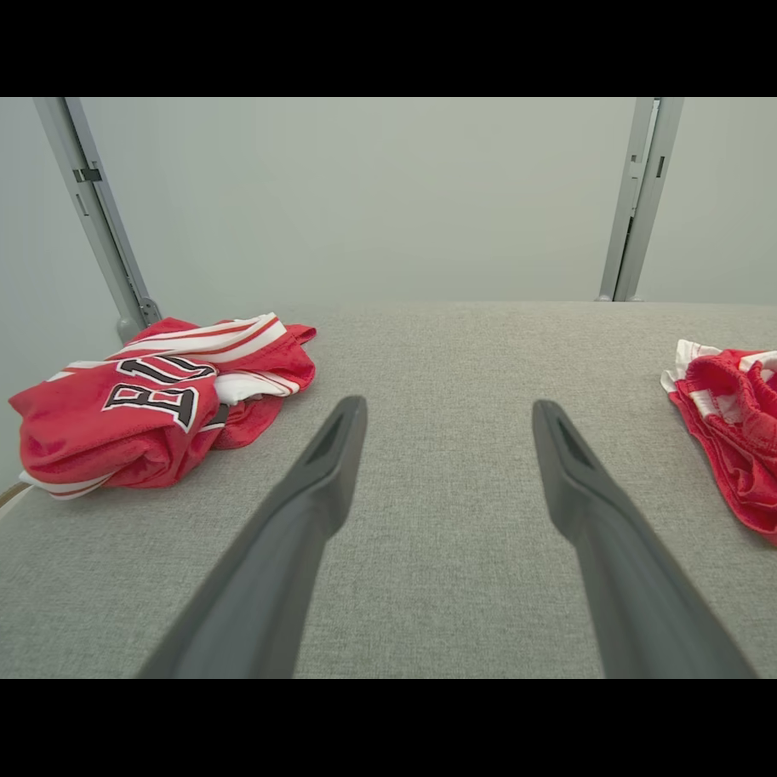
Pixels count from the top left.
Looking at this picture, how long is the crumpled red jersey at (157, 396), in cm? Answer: around 24.9 centimetres
